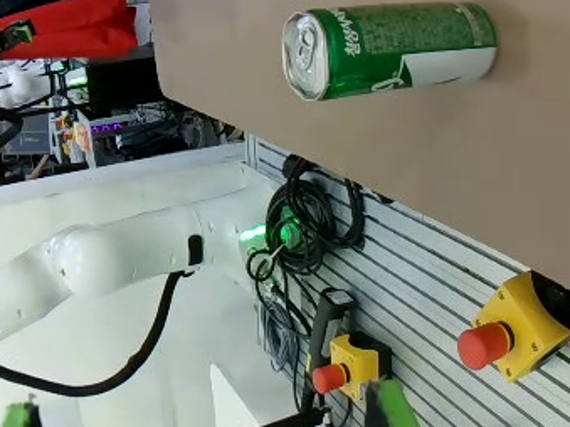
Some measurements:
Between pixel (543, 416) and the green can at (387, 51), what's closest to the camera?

That's the green can at (387, 51).

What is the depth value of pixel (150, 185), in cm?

Roughly 211.5 cm from the viewpoint.

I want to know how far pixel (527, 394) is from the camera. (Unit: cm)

Close to 58.1 cm.

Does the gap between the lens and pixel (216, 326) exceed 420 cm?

nope

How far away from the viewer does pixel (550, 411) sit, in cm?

The camera is 54.9 cm from pixel (550, 411).

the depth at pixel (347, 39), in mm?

It's about 322 mm away.

